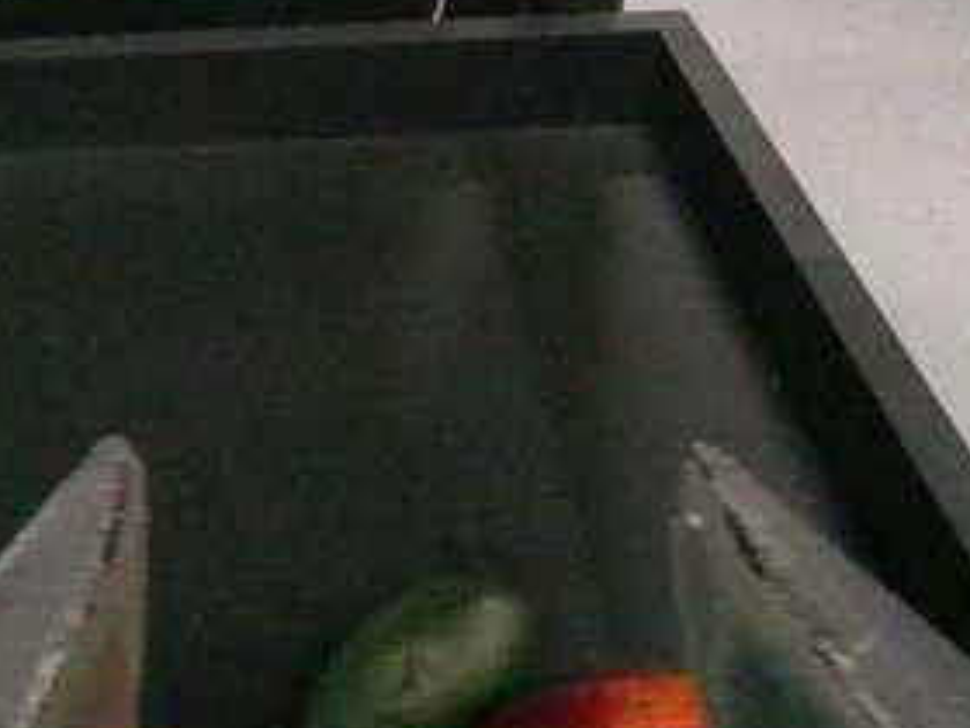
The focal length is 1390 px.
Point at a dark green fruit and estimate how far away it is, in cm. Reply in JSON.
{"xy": [441, 653], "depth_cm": 50.6}
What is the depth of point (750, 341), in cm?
71.6
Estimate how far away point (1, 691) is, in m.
0.072
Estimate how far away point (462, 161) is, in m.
0.860
